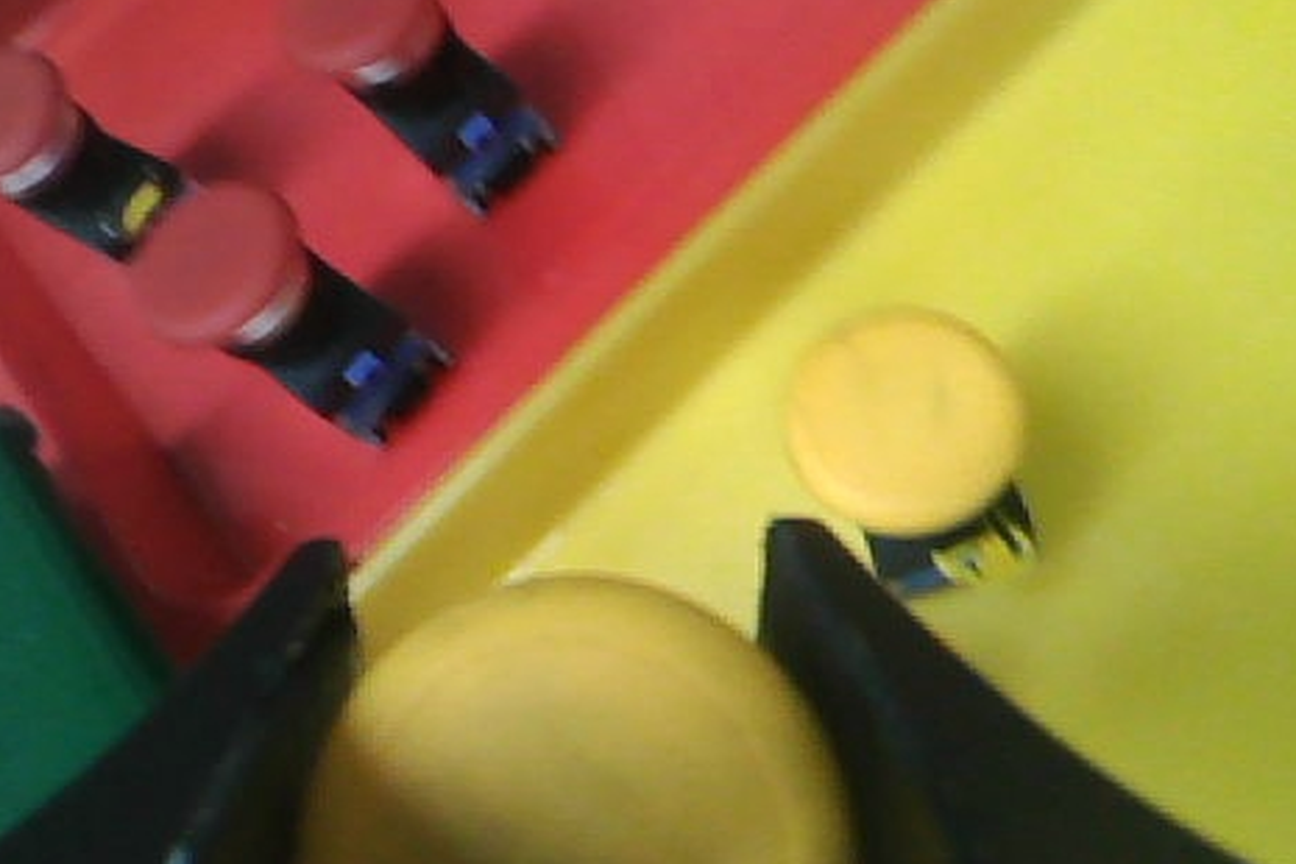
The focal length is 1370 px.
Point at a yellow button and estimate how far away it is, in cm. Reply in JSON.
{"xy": [575, 776], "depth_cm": 8.9}
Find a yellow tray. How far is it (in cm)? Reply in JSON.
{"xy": [1152, 149], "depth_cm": 29.4}
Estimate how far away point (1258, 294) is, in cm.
27.5
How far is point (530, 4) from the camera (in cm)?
36.8
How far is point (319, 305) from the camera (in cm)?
28.9
